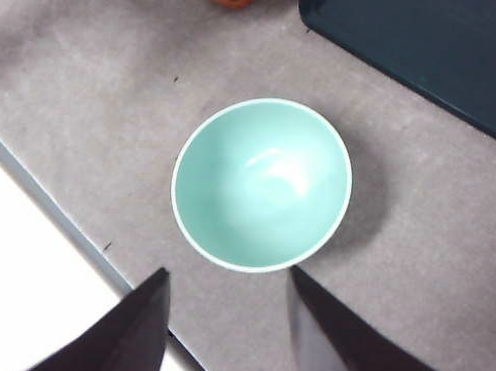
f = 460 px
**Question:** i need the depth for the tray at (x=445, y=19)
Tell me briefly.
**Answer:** Maybe 14.1 inches.

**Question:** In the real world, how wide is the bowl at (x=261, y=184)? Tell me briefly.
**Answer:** 4.9 inches, roughly.

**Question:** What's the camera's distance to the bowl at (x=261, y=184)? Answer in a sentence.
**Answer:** Its depth is about 14.1 inches.

